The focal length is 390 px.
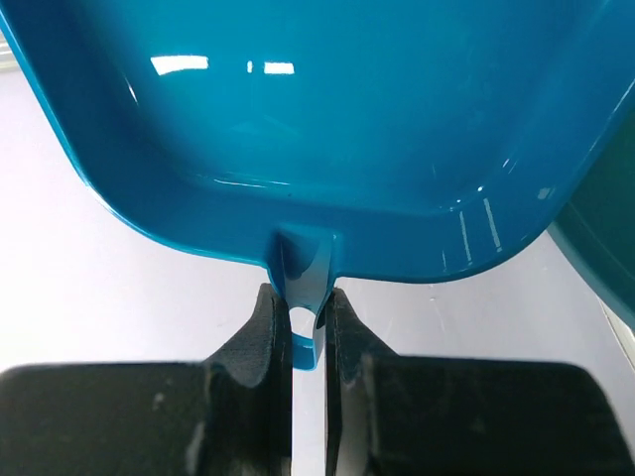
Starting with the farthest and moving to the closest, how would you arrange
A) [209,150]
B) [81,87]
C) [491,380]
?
[209,150]
[81,87]
[491,380]

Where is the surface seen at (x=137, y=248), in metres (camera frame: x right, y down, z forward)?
(-0.203, 0.009, 0.434)

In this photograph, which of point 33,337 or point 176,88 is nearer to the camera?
point 176,88

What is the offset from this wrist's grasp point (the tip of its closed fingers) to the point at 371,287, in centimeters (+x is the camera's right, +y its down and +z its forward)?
(6.5, 3.7, 30.6)

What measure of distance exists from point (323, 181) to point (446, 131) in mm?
37

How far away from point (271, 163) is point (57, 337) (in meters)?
0.42

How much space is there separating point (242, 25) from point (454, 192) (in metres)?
0.07

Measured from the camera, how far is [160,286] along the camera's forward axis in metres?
0.43

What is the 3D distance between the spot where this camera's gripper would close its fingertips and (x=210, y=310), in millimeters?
305

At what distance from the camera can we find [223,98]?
0.332 ft

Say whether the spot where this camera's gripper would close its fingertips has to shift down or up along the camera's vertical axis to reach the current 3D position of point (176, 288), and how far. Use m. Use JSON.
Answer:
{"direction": "down", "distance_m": 0.035}

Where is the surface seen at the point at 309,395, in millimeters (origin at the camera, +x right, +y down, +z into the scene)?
(-10, 165, 413)

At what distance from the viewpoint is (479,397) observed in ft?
0.11

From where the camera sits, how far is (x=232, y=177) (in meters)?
0.12

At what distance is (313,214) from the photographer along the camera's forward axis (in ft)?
0.38

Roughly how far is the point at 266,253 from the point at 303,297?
2.2 centimetres

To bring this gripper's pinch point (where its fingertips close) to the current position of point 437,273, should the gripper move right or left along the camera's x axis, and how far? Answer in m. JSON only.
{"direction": "right", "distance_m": 0.033}

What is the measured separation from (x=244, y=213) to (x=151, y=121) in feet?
0.12

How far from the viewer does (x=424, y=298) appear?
46.0cm

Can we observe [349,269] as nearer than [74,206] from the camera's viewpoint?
Yes

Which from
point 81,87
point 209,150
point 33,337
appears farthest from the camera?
point 33,337

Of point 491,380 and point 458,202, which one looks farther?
point 458,202

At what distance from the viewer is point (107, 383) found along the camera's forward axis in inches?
1.28

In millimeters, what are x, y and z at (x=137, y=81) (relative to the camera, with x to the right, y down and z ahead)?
(-47, -41, 99)

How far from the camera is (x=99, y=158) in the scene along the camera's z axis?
0.321 ft

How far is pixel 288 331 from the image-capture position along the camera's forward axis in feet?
0.31

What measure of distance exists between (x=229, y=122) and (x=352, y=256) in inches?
1.96
